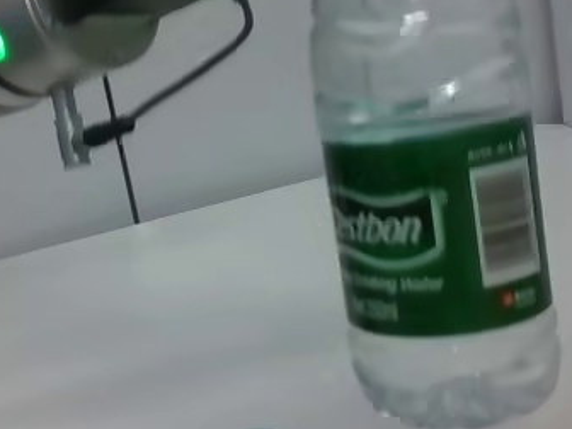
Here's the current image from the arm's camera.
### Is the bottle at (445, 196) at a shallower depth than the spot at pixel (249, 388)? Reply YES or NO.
YES

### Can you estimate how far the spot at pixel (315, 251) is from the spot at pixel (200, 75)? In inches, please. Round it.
8 inches

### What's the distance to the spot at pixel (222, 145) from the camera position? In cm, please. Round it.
82 centimeters

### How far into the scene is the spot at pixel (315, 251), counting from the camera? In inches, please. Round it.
27 inches

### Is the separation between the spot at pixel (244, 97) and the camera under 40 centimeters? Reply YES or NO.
NO

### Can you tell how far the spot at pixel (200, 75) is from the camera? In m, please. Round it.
0.80 meters

